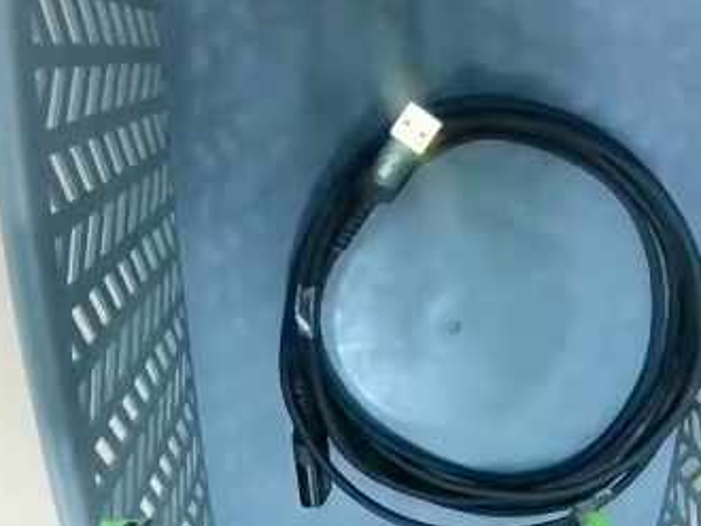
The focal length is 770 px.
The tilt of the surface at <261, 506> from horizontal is 2 deg.
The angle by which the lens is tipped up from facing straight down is 17 deg.
